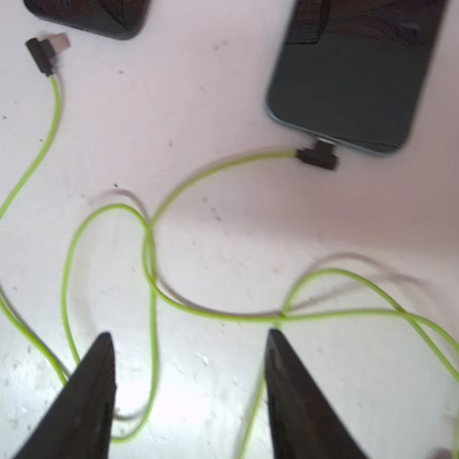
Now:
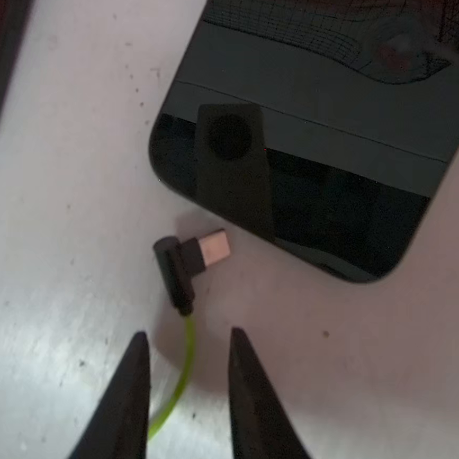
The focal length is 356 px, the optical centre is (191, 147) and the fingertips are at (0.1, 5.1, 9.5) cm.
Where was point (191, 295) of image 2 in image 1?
[50, 66]
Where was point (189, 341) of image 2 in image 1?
[53, 91]
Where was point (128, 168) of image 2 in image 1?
[16, 14]
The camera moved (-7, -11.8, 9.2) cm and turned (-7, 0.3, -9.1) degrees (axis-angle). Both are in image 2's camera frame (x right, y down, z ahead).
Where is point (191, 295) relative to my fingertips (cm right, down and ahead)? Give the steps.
In image 1: (50, 66)
Lens distortion: small
With the camera's turn undone = (50, 66) rotated by (7, -0.3, 9.1) degrees = (61, -4)
Parallax in y = -4 - 295 = -299 px
Pixels from centre = -4 - 147 = -151 px
Depth = (focal length * move down - pixels from centre * move ahead) / parallax = (356 * (-11.8) - (-151) * 9.2) / (-299) = (-4200.8 - (-1389.2)) / (-299) = -2811.6 / (-299) = 9.4 cm
Right of the camera ~ 0.0 cm
Down from the camera ~ 3.6 cm
Offset = (right, down, depth) - fingertips = (0.0, 3.6, 9.4) - (0.1, 5.1, 9.5) = (-0.1, -1.5, -0.1) cm
Between the fingers? maybe
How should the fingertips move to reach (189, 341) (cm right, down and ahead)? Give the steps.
In image 1: (53, 91)
Lens distortion: small
With the camera's turn undone = (53, 91) rotated by (7, -0.3, 9.1) degrees = (61, 23)
Parallax in y = 23 - 341 = -318 px
Pixels from centre = 23 - 147 = -124 px
Depth = (focal length * move down - pixels from centre * move ahead) / parallax = (356 * (-11.8) - (-124) * 9.2) / (-318) = (-4200.8 - (-1140.8)) / (-318) = -3060 / (-318) = 9.6 cm
Right of the camera ~ -0.1 cm
Down from the camera ~ 4.9 cm
Offset = (right, down, depth) - fingertips = (-0.1, 4.9, 9.6) - (0.1, 5.1, 9.5) = (-0.2, -0.2, 0.1) cm
Between the fingers? yes
